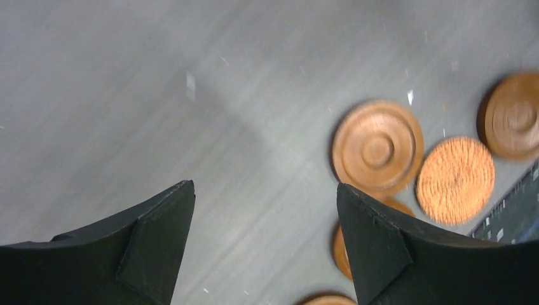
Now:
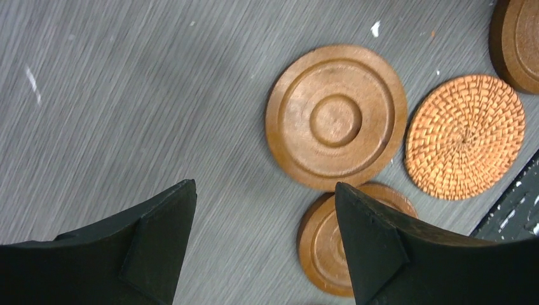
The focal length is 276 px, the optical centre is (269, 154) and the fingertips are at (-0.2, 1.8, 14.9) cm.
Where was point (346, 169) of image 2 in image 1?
[377, 184]
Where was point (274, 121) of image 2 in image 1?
[341, 143]
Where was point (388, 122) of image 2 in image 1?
[410, 158]
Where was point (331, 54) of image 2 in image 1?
[383, 106]
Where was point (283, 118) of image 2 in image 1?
[346, 142]
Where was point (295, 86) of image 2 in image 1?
[358, 122]
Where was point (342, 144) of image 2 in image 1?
[378, 167]
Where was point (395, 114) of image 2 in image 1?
[415, 153]
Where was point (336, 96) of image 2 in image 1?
[381, 134]
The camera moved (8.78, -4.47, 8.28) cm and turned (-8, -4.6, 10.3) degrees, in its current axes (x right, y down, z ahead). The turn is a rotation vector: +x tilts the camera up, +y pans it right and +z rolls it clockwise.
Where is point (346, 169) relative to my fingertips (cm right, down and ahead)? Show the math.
Same point in image 1: (377, 184)
Lens distortion: small
Without the rotation = (377, 184) rotated by (8, 4.6, -10.3) degrees = (404, 123)
Parallax in x = 404 - 346 = 58 px
Pixels from centre = 404 - 269 = 135 px
Depth = (focal length * move right - pixels from centre * move ahead) / parallax = (276 * 8.78 - 135 * 8.28) / 58 = (2423.28 - 1117.8) / 58 = 1305.48 / 58 = 22.5 cm
Right of the camera = (x - centre x) * depth / focal length = (346 - 269) * 22.5 / 276 = 6.3 cm
Down from the camera = (y - centre y) * depth / focal length = (169 - 154) * 22.5 / 276 = 1.2 cm
From the fingertips = (right, down, depth) - fingertips = (6.3, 1.2, 22.5) - (-0.2, 1.8, 14.9) = (6.5, -0.6, 7.6) cm
Between the fingers? no
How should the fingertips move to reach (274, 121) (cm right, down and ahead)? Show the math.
Same point in image 1: (341, 143)
Lens distortion: small
Without the rotation = (341, 143) rotated by (8, 4.6, -10.3) degrees = (360, 88)
Parallax in x = 360 - 274 = 86 px
Pixels from centre = 360 - 269 = 91 px
Depth = (focal length * move right - pixels from centre * move ahead) / parallax = (276 * 8.78 - 91 * 8.28) / 86 = (2423.28 - 753.48) / 86 = 1669.8 / 86 = 19.4 cm
Right of the camera = (x - centre x) * depth / focal length = (274 - 269) * 19.4 / 276 = 0.4 cm
Down from the camera = (y - centre y) * depth / focal length = (121 - 154) * 19.4 / 276 = -2.3 cm
From the fingertips = (right, down, depth) - fingertips = (0.4, -2.3, 19.4) - (-0.2, 1.8, 14.9) = (0.6, -4.1, 4.5) cm
Between the fingers? no
